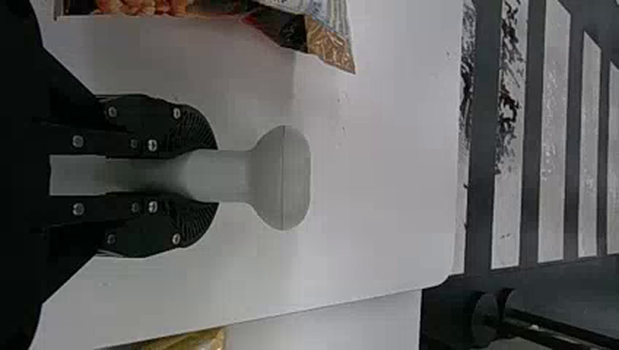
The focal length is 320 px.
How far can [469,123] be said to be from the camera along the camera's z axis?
187.9 cm

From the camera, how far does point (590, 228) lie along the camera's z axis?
10.519ft

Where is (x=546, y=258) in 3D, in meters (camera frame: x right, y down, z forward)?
(1.874, 0.690, 2.536)

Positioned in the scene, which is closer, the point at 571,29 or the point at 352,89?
the point at 352,89

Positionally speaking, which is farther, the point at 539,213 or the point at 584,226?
the point at 584,226

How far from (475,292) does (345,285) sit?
1.929m

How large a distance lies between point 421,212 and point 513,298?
7.491 ft

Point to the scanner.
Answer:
[282,178]

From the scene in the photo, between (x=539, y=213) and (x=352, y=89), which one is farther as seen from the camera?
(x=539, y=213)

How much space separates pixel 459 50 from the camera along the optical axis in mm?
458

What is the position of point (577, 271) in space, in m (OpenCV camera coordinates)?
(2.476, 0.929, 2.961)

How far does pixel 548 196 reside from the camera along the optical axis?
257.6 centimetres

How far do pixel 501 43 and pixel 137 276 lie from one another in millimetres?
2550

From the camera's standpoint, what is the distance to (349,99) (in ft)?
1.101

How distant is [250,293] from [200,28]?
0.721ft

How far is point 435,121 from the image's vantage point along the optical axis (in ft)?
1.383

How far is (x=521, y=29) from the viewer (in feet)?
7.586

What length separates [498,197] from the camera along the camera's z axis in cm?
208.4
